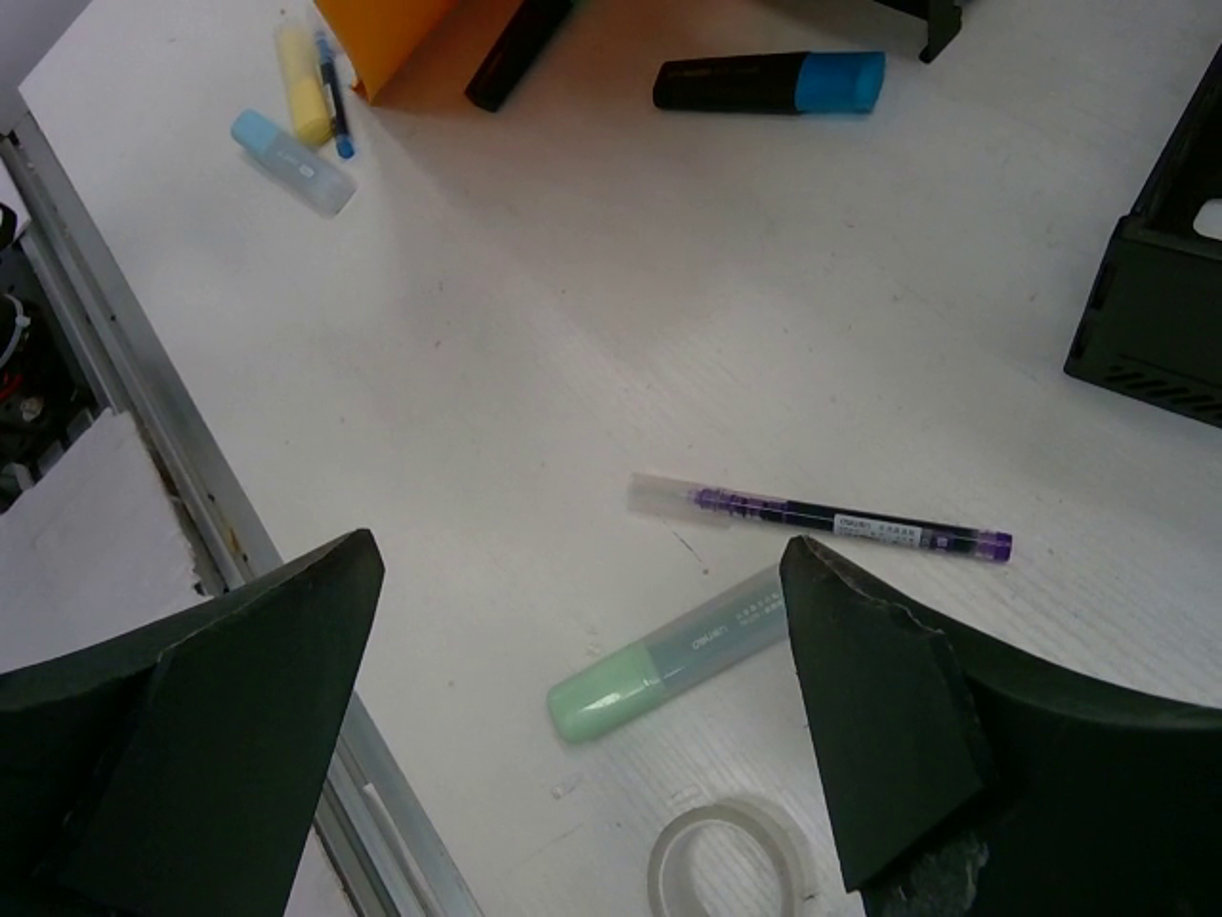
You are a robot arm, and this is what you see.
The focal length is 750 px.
Setting something down next to the blue pen seen at 346,151 but not between the purple pen seen at 652,495 and the blue pen seen at 346,151, which side of the blue pen seen at 346,151 should it go, right or left? Answer in JSON.
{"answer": "left"}
If this photo were rotated 90 degrees counterclockwise, would the blue cap seen at 837,85 be below or above the blue pen seen at 346,151? Answer in JSON.
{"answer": "above"}
If the picture were rotated 90 degrees to the left, would the blue cap seen at 837,85 sit above or below the purple pen seen at 652,495? Answer in JSON.
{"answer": "above"}
